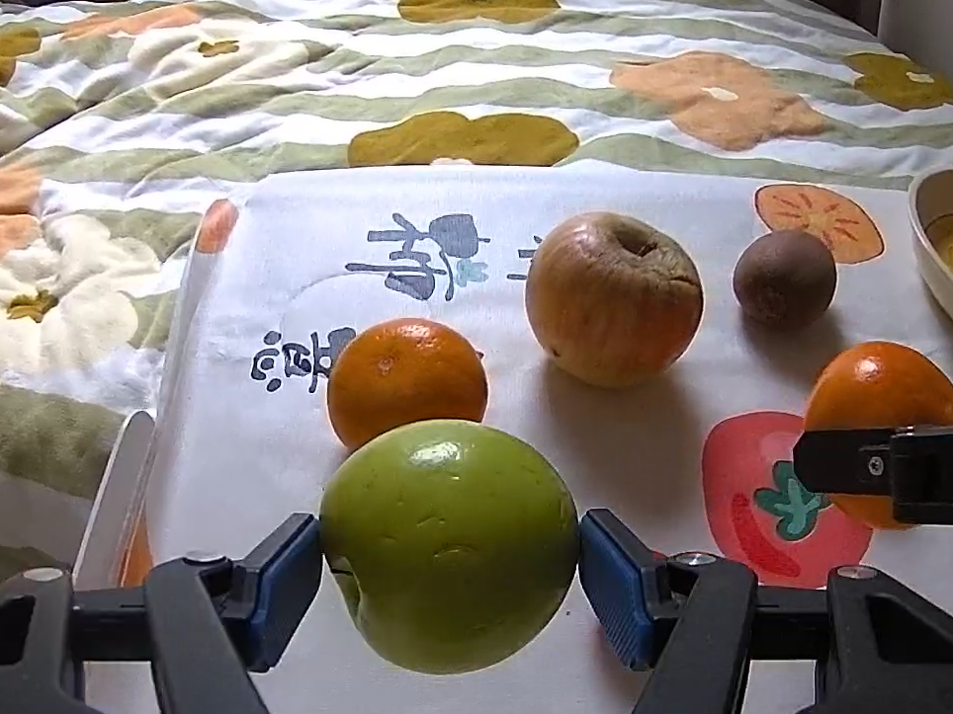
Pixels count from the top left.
Query: Determine the 3D coordinates of the kiwi in the camera frame, defined as x forward, y left, z up, and express them in centimeters.
Result: (32.1, -15.7, 4.0)
Query: Report x, y, z in centimeters for the green apple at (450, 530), relative to the camera, with axes x forward, y left, z up.
Result: (12.9, 0.0, -3.0)
